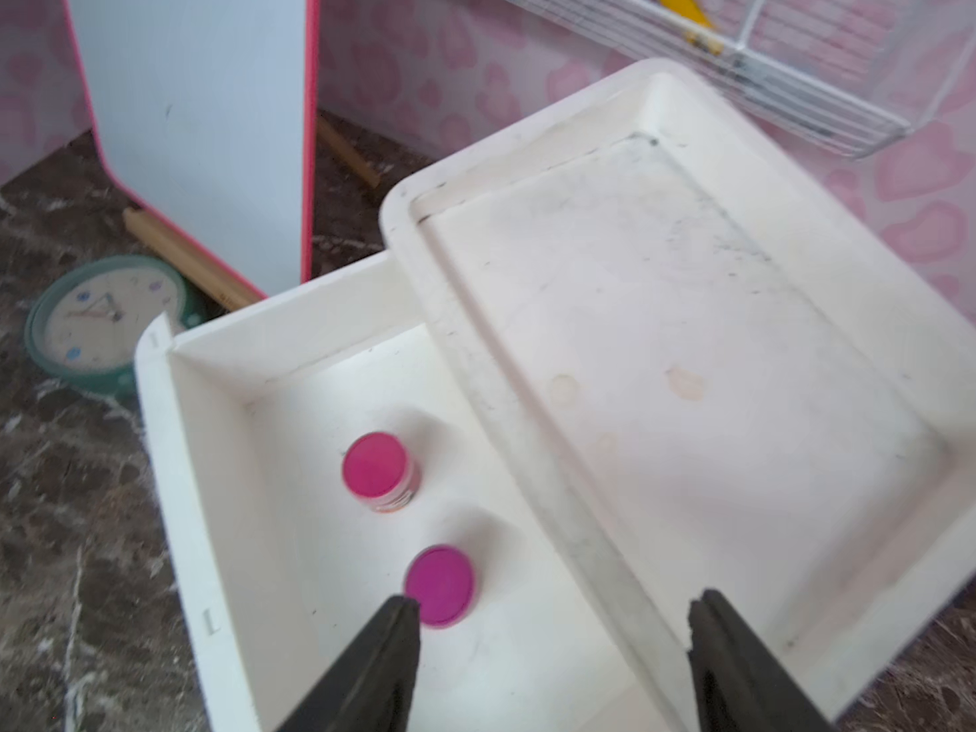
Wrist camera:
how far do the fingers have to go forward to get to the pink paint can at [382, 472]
4.5 in
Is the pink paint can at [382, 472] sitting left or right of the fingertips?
left
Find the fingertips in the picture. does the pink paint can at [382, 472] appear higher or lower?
higher
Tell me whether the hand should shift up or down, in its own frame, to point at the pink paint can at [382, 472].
down
